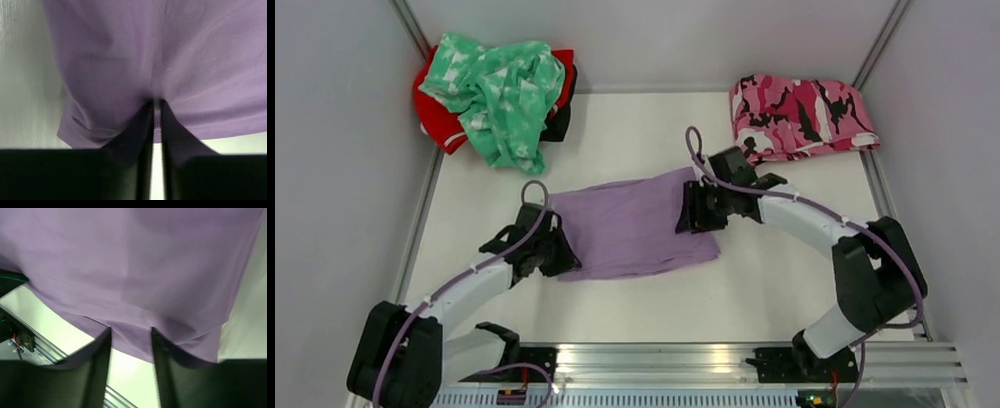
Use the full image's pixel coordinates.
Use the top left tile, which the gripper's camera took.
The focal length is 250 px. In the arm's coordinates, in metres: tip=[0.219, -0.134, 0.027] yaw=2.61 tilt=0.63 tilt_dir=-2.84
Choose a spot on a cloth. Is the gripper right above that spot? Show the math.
Cloth: at (205, 18)
Spot straight below the gripper: (153, 105)
Error right in the picture ≈ 0.031 m
Error up in the picture ≈ 0.050 m
Picture right, in the arm's axes = (cos(yaw), sin(yaw)) = (cos(2.61), sin(2.61)) = (-0.862, 0.507)
Picture up, in the arm's axes = (-sin(yaw), cos(yaw)) = (-0.507, -0.862)
Move = error right × picture right + error up × picture up = 0.031 × (-0.862, 0.507) + 0.050 × (-0.507, -0.862) = (-0.052, -0.027) m
Target = tip + move = (0.219, -0.134) + (-0.052, -0.027) = (0.167, -0.161) m
Length of the move = √((-0.052)² + (-0.027)²) = 0.059 m
Lined up (within 0.02 m)? 0.059 ≥ 0.02, so no
